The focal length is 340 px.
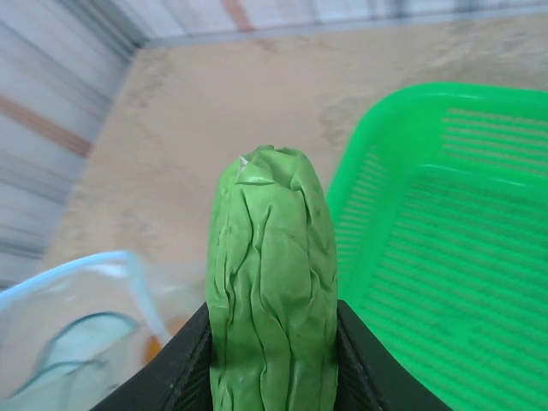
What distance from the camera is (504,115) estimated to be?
0.898ft

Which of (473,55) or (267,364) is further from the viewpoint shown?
(473,55)

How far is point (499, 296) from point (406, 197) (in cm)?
12.6

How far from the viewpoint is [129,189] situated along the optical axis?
1.836 ft

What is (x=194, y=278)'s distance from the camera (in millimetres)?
447

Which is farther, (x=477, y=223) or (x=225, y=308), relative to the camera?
(x=477, y=223)

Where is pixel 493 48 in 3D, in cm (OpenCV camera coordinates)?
(25.7, -18.0, 38.8)

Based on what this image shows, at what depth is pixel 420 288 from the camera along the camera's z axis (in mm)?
330

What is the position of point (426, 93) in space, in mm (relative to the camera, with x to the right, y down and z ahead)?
(137, -97, 297)

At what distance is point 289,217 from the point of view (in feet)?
0.282

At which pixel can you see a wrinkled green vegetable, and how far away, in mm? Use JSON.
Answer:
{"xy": [270, 274], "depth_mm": 85}

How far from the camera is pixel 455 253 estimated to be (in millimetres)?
328

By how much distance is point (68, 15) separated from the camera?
63.0 cm

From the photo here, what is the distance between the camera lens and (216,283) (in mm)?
89

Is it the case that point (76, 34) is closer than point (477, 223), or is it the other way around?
point (477, 223)

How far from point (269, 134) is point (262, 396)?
417 mm

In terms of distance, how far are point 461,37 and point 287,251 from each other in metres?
0.451

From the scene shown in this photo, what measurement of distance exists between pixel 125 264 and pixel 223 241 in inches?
4.71
